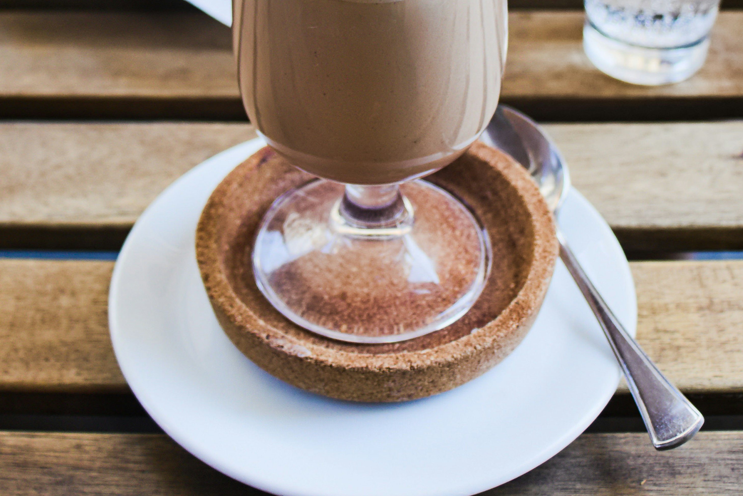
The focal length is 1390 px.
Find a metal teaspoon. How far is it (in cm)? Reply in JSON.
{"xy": [628, 352], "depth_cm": 38.0}
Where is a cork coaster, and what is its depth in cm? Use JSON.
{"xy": [395, 359], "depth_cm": 36.7}
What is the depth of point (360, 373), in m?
0.366
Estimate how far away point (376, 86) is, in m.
0.378
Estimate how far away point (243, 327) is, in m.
0.377
